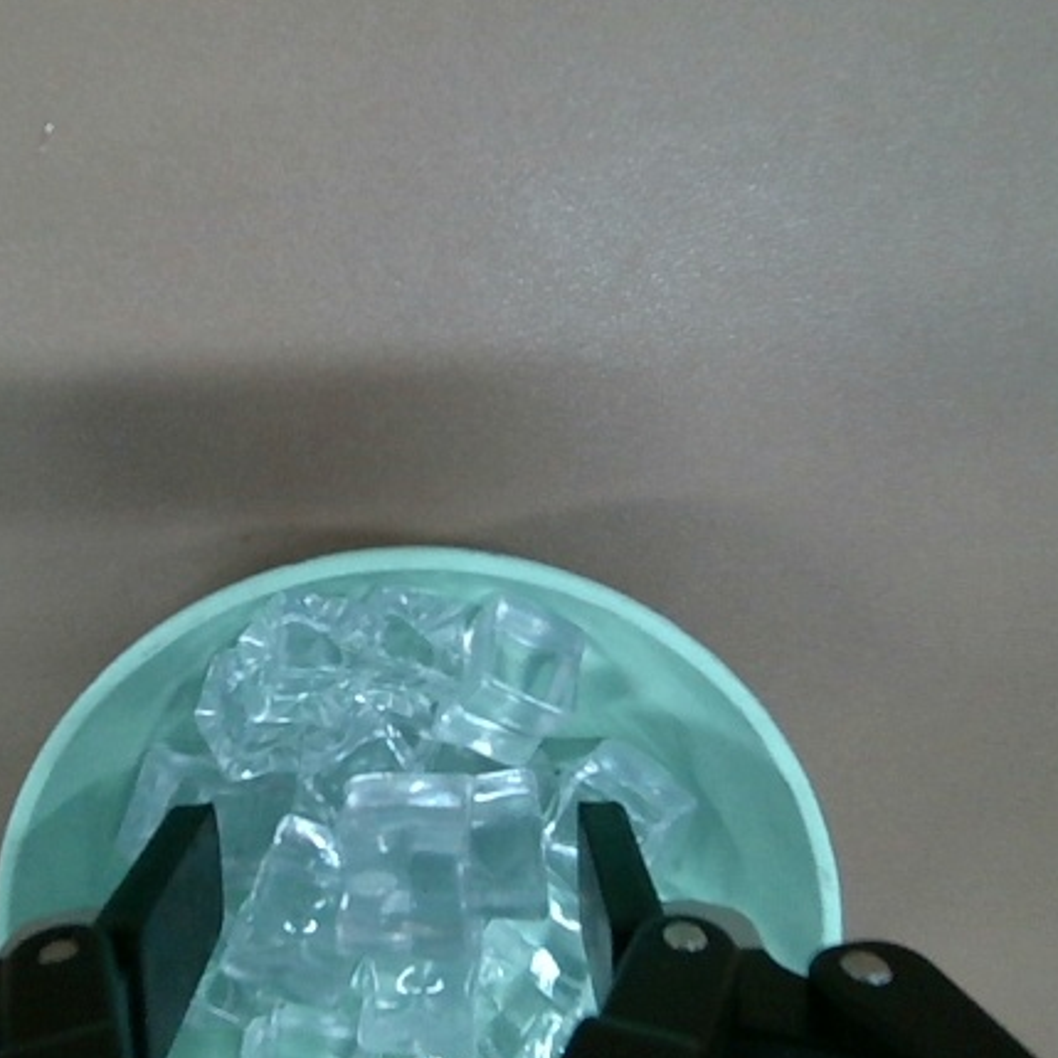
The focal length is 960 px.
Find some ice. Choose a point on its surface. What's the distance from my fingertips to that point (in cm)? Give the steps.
Where the fingertips would meet: pixel (396, 847), depth ≈ 16.4 cm
Ice: pixel (511, 704), depth ≈ 18.0 cm
Ahead = object depth − fingertip depth = 18.0 − 16.4 = 1.6 cm
Right of the fingertips ≈ 2.1 cm
Down from the fingertips ≈ -2.1 cm
Total distance = √(ahead² + right² + down²) = √(1.6² + 2.1² + (-2.1)²) = 3.4 cm
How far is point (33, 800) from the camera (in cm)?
14.7
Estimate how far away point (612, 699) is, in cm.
17.8
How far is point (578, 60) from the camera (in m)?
0.177
